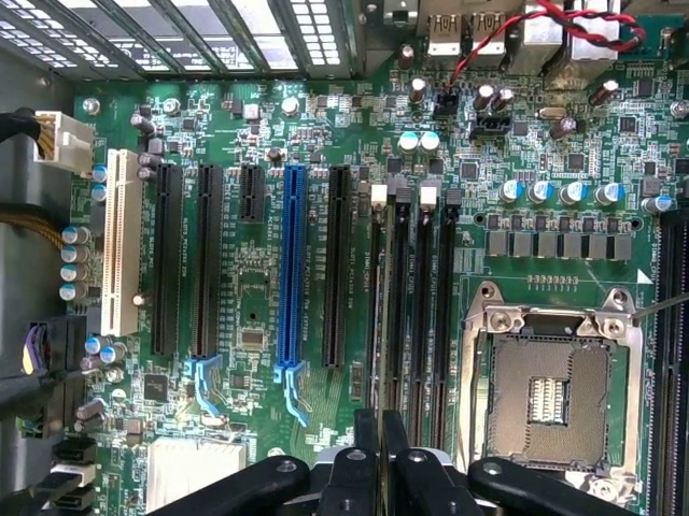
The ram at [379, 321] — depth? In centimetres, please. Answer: 19.3 cm
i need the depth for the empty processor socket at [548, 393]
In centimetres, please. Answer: 18.6 cm
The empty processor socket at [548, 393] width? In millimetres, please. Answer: 49 mm
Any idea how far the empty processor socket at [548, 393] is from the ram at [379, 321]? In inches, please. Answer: 3.2 in
